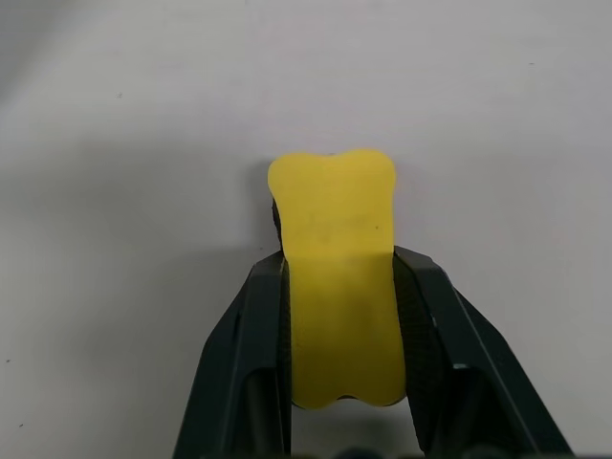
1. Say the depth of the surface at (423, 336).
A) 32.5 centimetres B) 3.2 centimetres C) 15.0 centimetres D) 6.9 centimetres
D) 6.9 centimetres
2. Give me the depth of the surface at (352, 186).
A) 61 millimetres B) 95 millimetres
B) 95 millimetres
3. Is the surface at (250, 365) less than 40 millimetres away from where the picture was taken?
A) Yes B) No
B) No
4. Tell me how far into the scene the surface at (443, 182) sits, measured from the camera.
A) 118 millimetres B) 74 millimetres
A) 118 millimetres
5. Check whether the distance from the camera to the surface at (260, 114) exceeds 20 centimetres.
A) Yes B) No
B) No
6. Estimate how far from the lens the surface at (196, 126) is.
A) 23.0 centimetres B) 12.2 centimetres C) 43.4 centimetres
B) 12.2 centimetres
